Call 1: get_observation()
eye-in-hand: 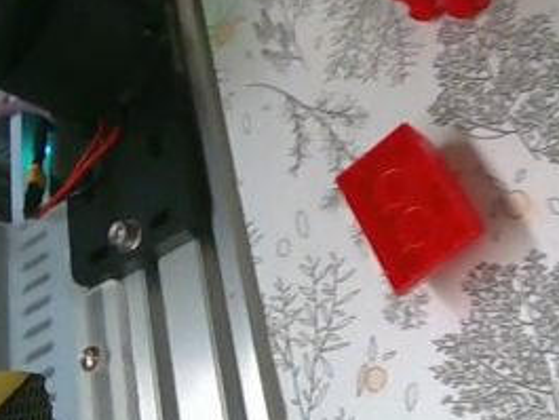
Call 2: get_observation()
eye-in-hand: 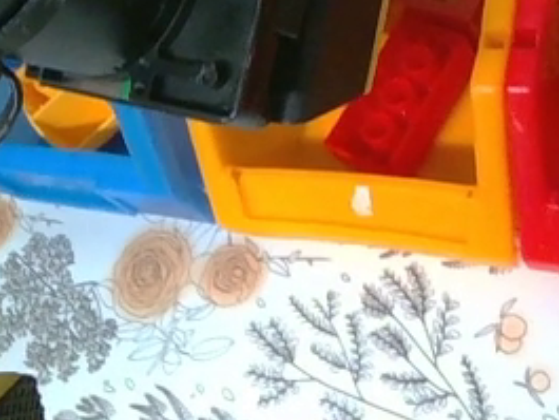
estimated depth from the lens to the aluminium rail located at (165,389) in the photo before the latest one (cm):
33
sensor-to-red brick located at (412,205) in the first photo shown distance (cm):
26
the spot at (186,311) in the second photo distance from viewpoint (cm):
36
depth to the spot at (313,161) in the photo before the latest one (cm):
32
